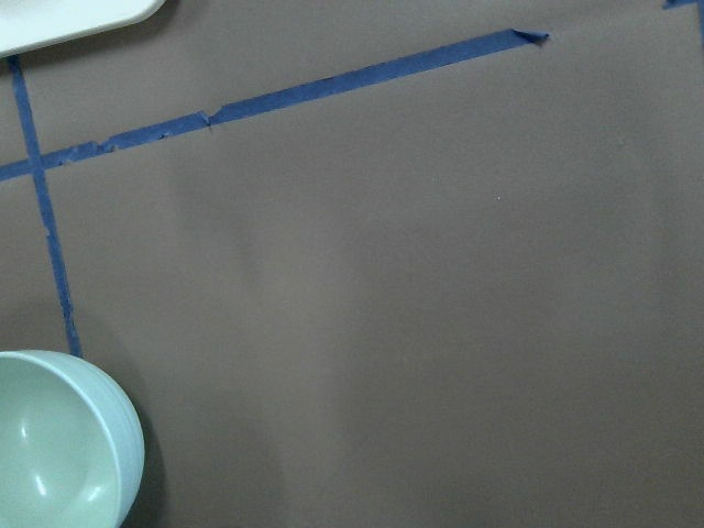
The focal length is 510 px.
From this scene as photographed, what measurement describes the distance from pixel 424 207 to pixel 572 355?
11.3 centimetres

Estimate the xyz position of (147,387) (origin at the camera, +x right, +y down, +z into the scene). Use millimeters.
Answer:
(-136, 83, 337)

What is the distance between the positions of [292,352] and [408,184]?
12.3 cm

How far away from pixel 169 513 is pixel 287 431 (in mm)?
108

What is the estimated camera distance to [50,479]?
1.137ft

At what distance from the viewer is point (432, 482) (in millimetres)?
299

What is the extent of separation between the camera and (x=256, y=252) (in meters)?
0.310

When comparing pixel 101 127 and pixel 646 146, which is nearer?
pixel 646 146

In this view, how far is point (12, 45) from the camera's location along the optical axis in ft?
1.064

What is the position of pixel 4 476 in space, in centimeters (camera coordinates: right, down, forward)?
(-23.5, 14.5, 34.1)

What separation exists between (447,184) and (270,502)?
0.745 feet

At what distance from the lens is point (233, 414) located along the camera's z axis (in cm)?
32.5

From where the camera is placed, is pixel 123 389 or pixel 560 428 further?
pixel 123 389

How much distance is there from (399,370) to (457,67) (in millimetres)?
171

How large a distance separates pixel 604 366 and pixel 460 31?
0.194m

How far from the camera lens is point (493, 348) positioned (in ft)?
0.929

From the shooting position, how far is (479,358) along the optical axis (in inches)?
11.24

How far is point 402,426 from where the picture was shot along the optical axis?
11.81 inches

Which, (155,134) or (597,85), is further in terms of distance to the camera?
(155,134)

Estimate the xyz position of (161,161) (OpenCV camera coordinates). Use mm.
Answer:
(-120, -63, 318)

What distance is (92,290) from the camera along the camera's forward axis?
33.9 cm

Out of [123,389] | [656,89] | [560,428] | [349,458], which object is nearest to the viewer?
[656,89]

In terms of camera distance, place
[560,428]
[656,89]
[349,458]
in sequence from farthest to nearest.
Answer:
[349,458] → [560,428] → [656,89]
